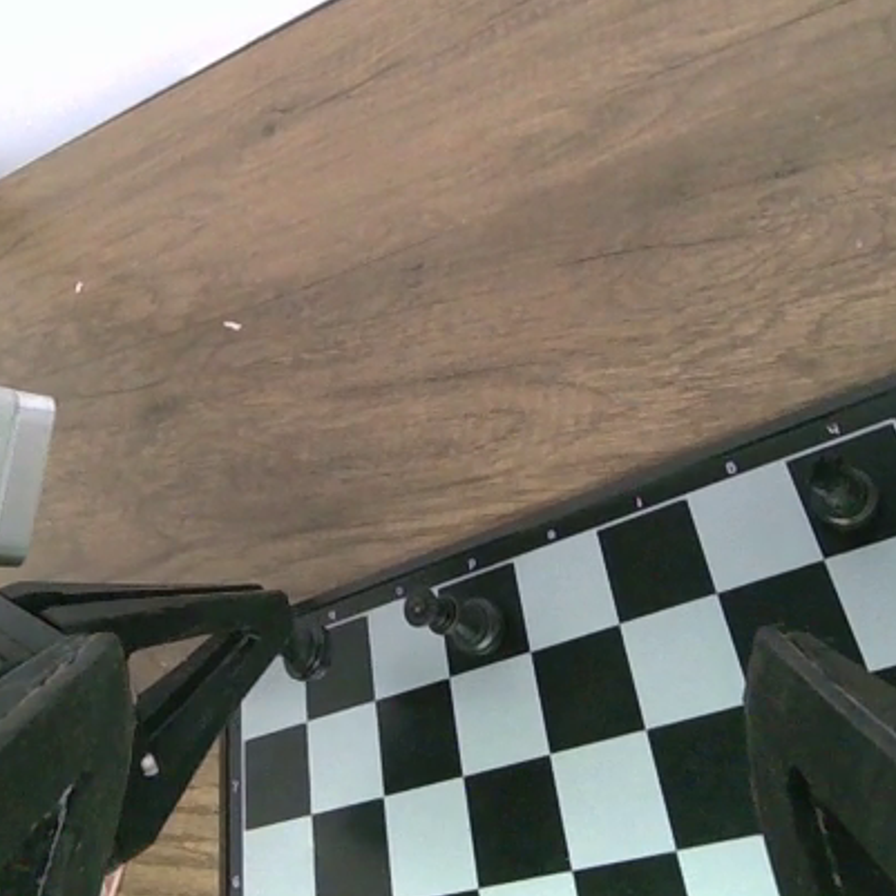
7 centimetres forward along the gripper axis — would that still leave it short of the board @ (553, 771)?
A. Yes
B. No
A
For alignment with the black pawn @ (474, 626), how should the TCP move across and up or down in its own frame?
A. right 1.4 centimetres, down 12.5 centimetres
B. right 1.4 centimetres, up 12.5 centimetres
A
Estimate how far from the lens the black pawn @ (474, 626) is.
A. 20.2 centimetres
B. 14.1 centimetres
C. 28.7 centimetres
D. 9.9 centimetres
C
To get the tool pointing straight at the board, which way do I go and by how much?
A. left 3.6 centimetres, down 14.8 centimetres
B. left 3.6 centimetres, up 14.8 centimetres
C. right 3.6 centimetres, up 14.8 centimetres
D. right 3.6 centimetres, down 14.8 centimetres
D
